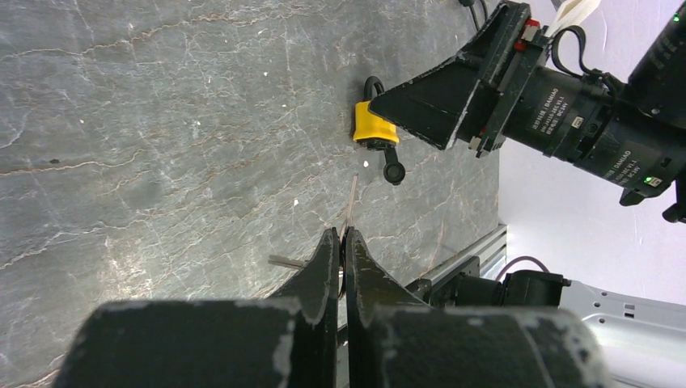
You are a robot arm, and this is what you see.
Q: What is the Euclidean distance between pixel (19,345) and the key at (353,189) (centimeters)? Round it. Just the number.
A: 24
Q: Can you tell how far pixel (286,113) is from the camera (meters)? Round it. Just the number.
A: 0.26
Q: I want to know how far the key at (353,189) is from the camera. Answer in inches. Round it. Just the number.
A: 13
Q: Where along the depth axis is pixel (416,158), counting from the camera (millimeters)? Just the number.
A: 425
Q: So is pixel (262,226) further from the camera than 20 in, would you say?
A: no
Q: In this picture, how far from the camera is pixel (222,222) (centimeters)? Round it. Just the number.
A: 22
